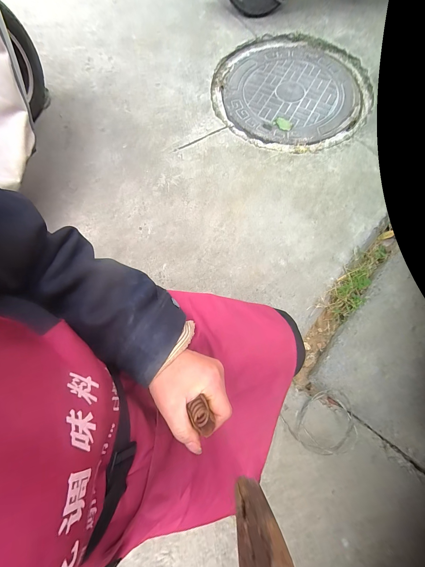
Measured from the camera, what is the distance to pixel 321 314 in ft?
2.629

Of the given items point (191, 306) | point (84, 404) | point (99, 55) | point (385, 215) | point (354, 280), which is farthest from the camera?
point (99, 55)

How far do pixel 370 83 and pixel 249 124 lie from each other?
633 millimetres

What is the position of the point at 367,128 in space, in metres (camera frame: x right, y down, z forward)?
(0.656, -0.653, 0.993)

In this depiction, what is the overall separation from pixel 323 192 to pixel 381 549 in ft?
3.500

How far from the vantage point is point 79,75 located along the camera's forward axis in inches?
40.19

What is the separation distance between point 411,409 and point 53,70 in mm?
1968

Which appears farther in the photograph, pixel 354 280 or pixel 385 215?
pixel 385 215

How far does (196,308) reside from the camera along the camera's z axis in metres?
0.425

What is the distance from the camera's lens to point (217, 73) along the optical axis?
1.110m

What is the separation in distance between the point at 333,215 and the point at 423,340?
489 mm

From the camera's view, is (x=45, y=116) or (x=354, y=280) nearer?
(x=354, y=280)

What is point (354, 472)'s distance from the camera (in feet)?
2.096

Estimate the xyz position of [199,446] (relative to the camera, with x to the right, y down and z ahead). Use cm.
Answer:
(-1.5, 17.9, 25.8)

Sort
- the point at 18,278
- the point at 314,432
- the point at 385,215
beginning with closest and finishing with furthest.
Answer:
1. the point at 18,278
2. the point at 314,432
3. the point at 385,215

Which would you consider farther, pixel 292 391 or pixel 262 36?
pixel 262 36

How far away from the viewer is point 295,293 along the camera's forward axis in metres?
0.775

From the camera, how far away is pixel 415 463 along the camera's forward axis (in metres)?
0.637

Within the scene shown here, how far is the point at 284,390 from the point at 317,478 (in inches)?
15.67

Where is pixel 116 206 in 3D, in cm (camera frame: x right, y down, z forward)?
(-36.4, -29.3, 89.1)

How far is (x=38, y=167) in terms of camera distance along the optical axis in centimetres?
91.4

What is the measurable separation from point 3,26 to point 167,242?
643 millimetres

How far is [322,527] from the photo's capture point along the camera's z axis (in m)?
0.607
